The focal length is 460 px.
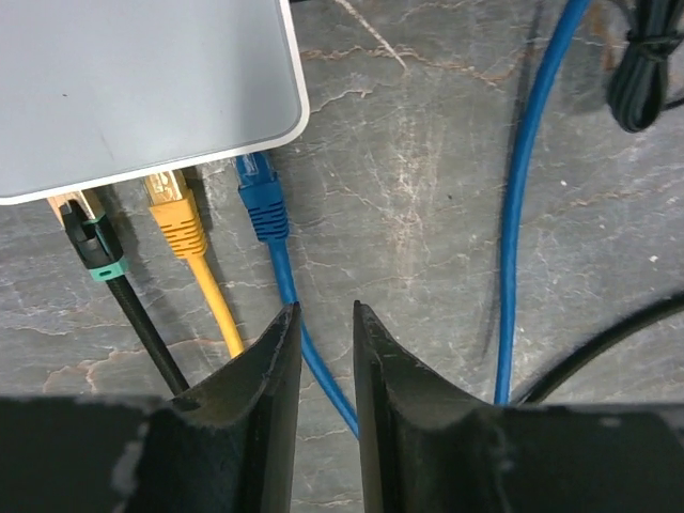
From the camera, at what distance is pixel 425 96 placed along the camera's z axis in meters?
0.158

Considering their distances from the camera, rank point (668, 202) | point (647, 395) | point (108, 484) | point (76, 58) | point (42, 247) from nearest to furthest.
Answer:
1. point (108, 484)
2. point (76, 58)
3. point (42, 247)
4. point (668, 202)
5. point (647, 395)

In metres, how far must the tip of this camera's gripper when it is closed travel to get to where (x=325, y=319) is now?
0.048

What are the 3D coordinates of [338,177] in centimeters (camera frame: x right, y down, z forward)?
(-0.1, -2.8, 16.8)

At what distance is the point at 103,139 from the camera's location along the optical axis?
0.146 meters

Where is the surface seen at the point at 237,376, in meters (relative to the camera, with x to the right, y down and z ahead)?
(-0.020, 0.023, 0.088)

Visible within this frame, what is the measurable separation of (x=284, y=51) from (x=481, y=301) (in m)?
0.130

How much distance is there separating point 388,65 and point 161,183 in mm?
84

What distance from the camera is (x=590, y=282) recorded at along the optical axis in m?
0.206

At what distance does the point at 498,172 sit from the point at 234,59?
0.102 metres

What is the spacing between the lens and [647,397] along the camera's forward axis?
24.8cm

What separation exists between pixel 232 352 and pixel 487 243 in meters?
0.114

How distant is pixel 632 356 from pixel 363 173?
0.560 feet

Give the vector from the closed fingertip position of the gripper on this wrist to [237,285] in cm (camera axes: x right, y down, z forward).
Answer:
(-3.7, -0.7, 3.4)

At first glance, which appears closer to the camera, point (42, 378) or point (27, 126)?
point (27, 126)

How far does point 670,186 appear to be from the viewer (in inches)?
7.38

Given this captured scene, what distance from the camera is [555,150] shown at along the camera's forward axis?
0.570 ft

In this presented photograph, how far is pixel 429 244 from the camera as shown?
186 mm

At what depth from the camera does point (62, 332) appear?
183 mm

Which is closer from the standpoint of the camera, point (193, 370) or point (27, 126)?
point (27, 126)

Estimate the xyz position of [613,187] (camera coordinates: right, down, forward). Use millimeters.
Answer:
(108, -27, 184)

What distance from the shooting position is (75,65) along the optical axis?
0.138 meters

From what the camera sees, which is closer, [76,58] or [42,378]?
[76,58]

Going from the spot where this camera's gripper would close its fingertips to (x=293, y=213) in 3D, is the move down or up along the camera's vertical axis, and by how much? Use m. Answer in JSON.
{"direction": "up", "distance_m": 0.035}

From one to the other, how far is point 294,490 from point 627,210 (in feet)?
0.694

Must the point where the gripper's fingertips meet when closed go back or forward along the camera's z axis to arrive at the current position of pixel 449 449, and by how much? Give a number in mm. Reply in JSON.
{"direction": "back", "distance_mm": 109}

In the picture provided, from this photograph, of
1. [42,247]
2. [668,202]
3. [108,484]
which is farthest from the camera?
[668,202]
